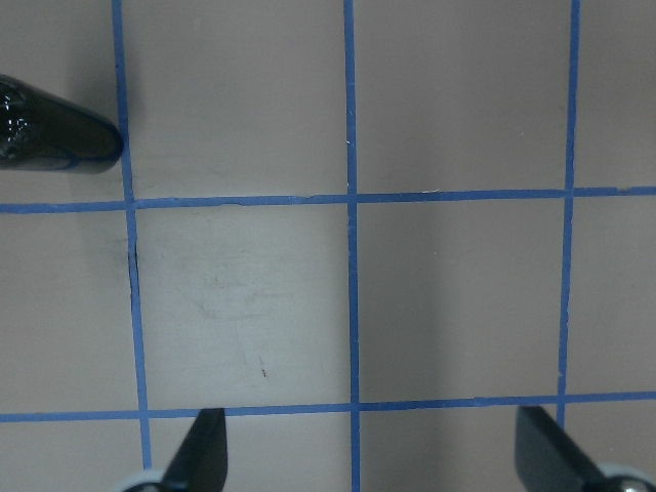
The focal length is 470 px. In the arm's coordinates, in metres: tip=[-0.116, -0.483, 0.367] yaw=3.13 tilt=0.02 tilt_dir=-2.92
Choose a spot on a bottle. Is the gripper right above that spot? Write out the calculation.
Bottle: pixel (48, 133)
Spot straight below the gripper: (335, 266)
Error right in the image ~ -0.228 m
Error up in the image ~ 0.128 m
Image right, in the arm's axes = (cos(yaw), sin(yaw)) = (cos(3.13), sin(3.13)) = (-1.000, 0.012)
Image up, in the arm's axes = (-sin(yaw), cos(yaw)) = (-0.012, -1.000)
Move = error right * image right + error up * image up = -0.228 * (-1.000, 0.012) + 0.128 * (-0.012, -1.000) = (0.226, -0.131) m
New position = tip + move = (-0.116, -0.483) + (0.226, -0.131) = (0.110, -0.614) m
Distance to move = sqrt(0.226**2 + (-0.131)**2) = 0.261 m
Lined up (within 0.02 m)? 0.261 >= 0.02, so no
